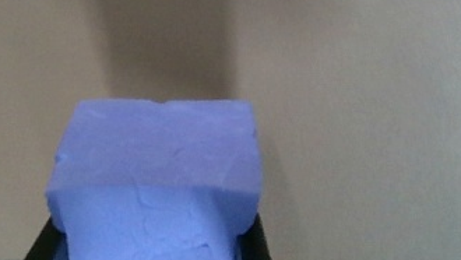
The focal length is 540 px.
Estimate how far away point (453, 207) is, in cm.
22.8
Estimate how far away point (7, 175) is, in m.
0.31
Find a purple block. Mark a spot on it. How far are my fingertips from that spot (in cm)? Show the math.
Where the fingertips would meet: pixel (156, 256), depth: about 16.4 cm
Purple block: pixel (152, 193), depth: about 13.6 cm
Forward = object depth - fingertip depth = 13.6 - 16.4 = -2.8 cm
Right of the fingertips: about 0.1 cm
Down from the fingertips: about -2.7 cm
Straight-line distance = sqrt(forward^2 + right^2 + down^2) = sqrt((-2.8)^2 + 0.1^2 + (-2.7)^2) = 3.9 cm
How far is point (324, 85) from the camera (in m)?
0.23
